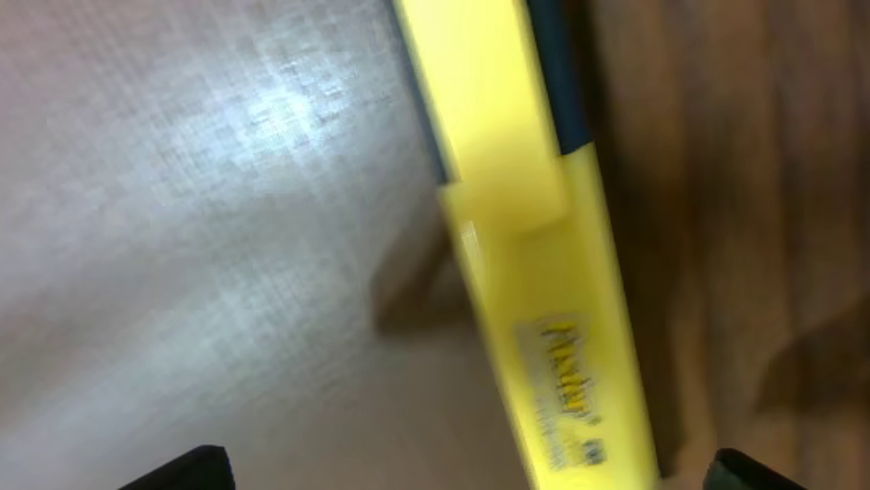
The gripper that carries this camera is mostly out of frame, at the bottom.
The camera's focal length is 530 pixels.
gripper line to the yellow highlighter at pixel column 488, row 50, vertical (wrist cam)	70 mm up
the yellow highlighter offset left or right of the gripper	5 mm right
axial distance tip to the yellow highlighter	7 mm
